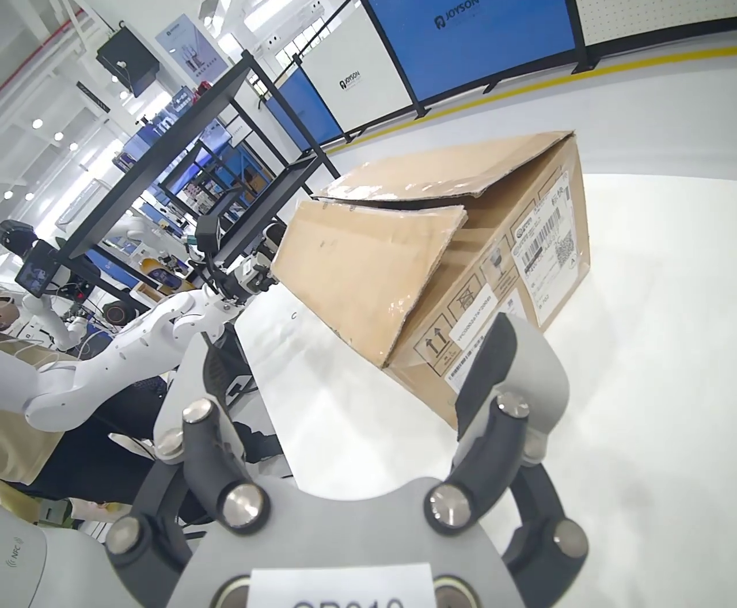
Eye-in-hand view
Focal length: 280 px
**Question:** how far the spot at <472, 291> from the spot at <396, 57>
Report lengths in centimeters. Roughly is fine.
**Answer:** It's about 316 centimeters.

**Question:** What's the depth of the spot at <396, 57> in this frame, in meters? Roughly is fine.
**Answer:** Its depth is about 2.42 meters.

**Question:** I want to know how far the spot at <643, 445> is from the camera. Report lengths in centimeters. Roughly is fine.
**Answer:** Roughly 21 centimeters.

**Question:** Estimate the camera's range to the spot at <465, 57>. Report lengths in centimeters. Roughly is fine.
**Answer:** It's about 207 centimeters away.

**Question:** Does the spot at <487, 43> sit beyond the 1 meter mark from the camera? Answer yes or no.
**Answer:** Yes.

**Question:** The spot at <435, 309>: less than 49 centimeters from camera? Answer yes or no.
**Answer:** Yes.

